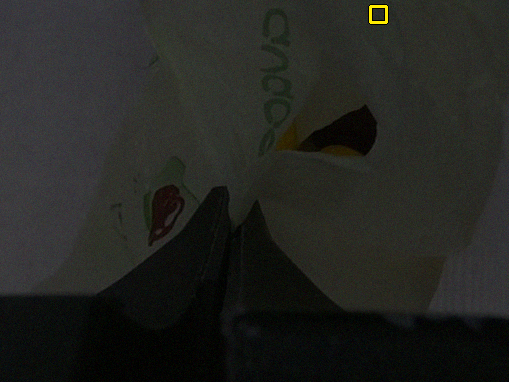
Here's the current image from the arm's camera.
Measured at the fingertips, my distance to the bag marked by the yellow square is 3 in.
